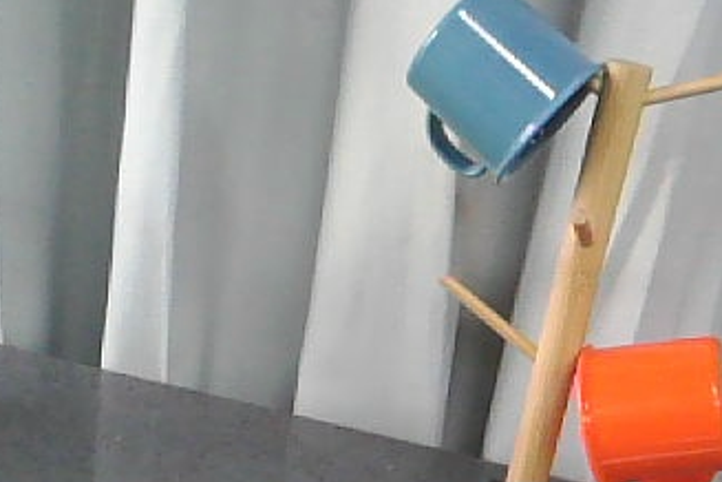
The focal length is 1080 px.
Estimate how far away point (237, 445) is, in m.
0.67
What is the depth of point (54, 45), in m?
0.69
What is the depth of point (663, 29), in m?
0.60
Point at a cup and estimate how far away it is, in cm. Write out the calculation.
Location: (502, 76)
Edges: (429, 33), (548, 136)
Size in pixels = √((548 − 429)² + (136 − 33)²) = 157 px
True size ≈ 7.0 cm
Distance = focal length × true size / size in pixels = 1080 × 7.0 / 157 = 48.2 cm
